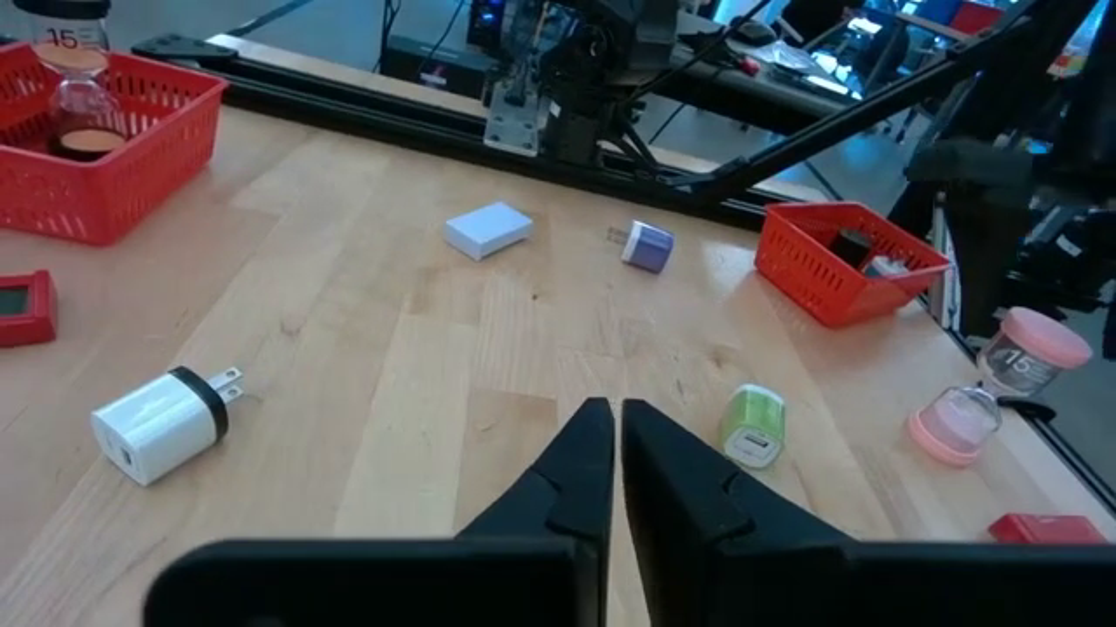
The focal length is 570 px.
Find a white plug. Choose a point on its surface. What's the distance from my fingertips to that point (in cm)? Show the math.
Where the fingertips would meet: pixel (615, 418), depth ≈ 11.0 cm
White plug: pixel (166, 418), depth ≈ 20.8 cm
Ahead = object depth - fingertip depth = 20.8 - 11.0 = 9.8 cm
Right of the fingertips ≈ -15.7 cm
Down from the fingertips ≈ 1.8 cm
Distance = sqrt(ahead^2 + right^2 + down^2) = sqrt(9.8^2 + (-15.7)^2 + 1.8^2) = 18.6 cm
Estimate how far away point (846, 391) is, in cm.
39.2
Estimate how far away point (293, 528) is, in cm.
21.7
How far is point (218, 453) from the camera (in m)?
0.23
